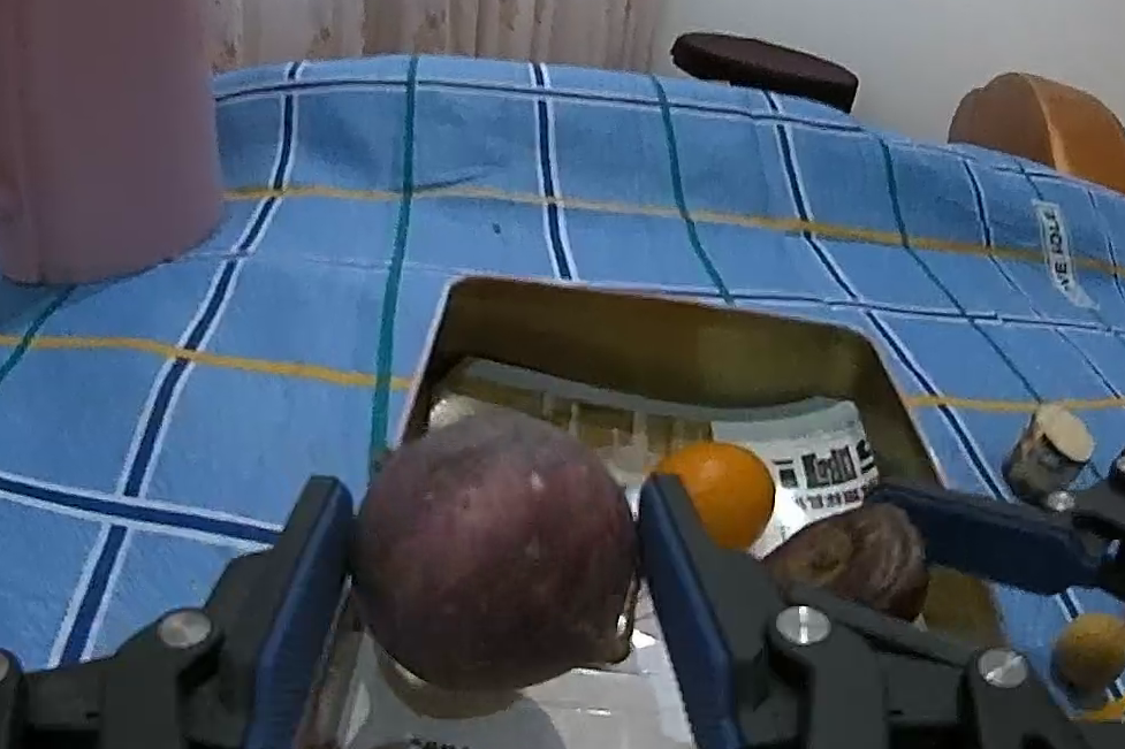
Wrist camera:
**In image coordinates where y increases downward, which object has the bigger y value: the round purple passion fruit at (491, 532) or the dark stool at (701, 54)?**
the round purple passion fruit

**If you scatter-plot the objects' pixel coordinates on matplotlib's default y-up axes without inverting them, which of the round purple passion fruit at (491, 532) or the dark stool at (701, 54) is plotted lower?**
the dark stool

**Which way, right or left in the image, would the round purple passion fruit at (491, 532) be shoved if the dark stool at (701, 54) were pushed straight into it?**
left

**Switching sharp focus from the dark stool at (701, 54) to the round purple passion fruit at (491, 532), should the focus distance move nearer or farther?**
nearer

